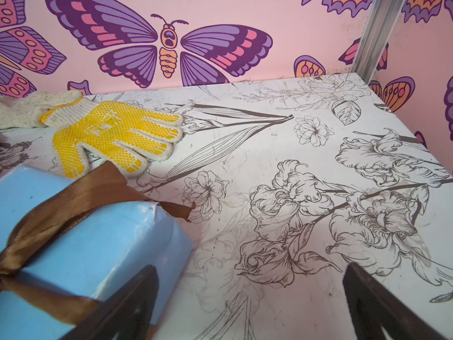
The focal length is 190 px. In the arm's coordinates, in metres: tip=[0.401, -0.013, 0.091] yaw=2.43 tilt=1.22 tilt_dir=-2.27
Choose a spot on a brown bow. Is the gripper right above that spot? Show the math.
Brown bow: pixel (71, 197)
Where the gripper would land: (254, 308)
Error right in the picture ~ -0.112 m
Error up in the picture ~ 0.039 m
Picture right, in the arm's axes = (cos(yaw), sin(yaw)) = (cos(2.43), sin(2.43)) = (-0.757, 0.653)
Picture up, in the arm's axes = (-sin(yaw), cos(yaw)) = (-0.653, -0.757)
Move = error right * picture right + error up * picture up = -0.112 * (-0.757, 0.653) + 0.039 * (-0.653, -0.757) = (0.059, -0.103) m
Target = tip + move = (0.401, -0.013) + (0.059, -0.103) = (0.460, -0.116) m
Length of the move = sqrt(0.059**2 + (-0.103)**2) = 0.119 m
Lined up (within 0.02 m)? 0.119 >= 0.02, so no
